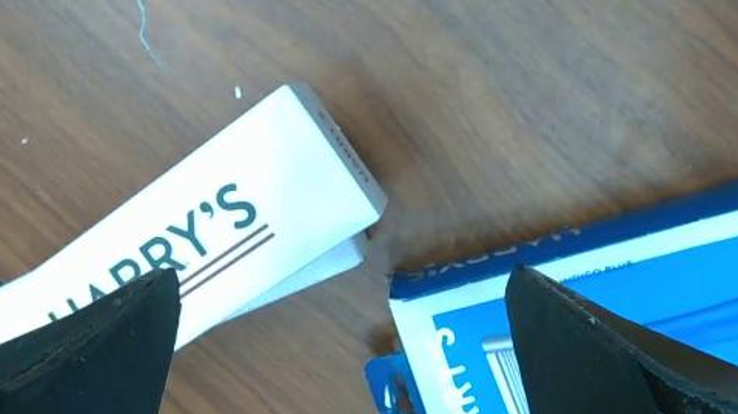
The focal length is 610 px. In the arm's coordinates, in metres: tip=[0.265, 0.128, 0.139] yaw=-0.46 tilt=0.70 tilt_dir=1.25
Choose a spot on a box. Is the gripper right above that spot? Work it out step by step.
Box: pixel (278, 190)
Spot straight below the gripper: (364, 224)
Offset right in the picture: about -0.030 m
Offset up in the picture: about 0.012 m
Picture right, in the arm's axes = (cos(yaw), sin(yaw)) = (cos(-0.46), sin(-0.46)) = (0.896, -0.444)
Picture up, in the arm's axes = (-sin(yaw), cos(yaw)) = (0.444, 0.896)
Move = offset right * picture right + offset up * picture up = -0.030 * (0.896, -0.444) + 0.012 * (0.444, 0.896) = (-0.022, 0.024) m
New position = tip + move = (0.265, 0.128) + (-0.022, 0.024) = (0.243, 0.152) m
Distance to move = sqrt((-0.022)^2 + 0.024^2) = 0.033 m
Lined up (within 0.02 m)? 0.033 >= 0.02, so no
